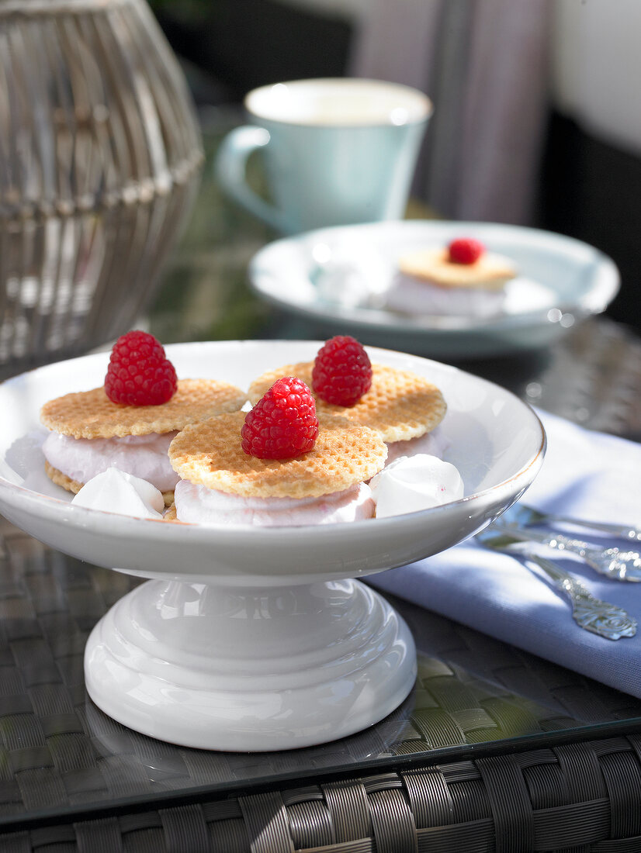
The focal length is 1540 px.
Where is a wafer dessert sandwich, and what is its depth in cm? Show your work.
Location: (275, 465)
Edge pixels: (178, 471), (386, 457)
Size in the image = sqrt((386 - 178)^2 + (471 - 457)^2) = 208 px
Physical size: about 6.5 cm
Distance from the camera = focal length * physical size / size in the image = 1540 * 6.5 / 208 = 48.1 cm
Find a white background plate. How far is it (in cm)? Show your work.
Location: (375, 256)
Edge pixels: (249, 274), (615, 291)
Size in the image = sqrt((615 - 249)^2 + (291 - 274)^2) = 366 px
Physical size: about 20.0 cm
Distance from the camera = focal length * physical size / size in the image = 1540 * 20.0 / 366 = 84.2 cm
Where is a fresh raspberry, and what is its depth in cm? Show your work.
Location: (281, 421)
Edge pixels: (257, 455), (306, 385)
Size in the image = sqrt((306 - 257)^2 + (455 - 385)^2) = 85 px
Physical size: about 2.7 cm
Distance from the camera = focal length * physical size / size in the image = 1540 * 2.7 / 85 = 48.9 cm
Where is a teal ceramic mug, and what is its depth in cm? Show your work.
Location: (326, 151)
Edge pixels: (216, 173), (424, 132)
Size in the image = sqrt((424 - 216)^2 + (173 - 132)^2) = 212 px
Physical size: about 13.1 cm
Distance from the camera = focal length * physical size / size in the image = 1540 * 13.1 / 212 = 95.2 cm
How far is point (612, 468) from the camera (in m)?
0.651
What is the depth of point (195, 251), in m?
1.018
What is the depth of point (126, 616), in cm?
51.8
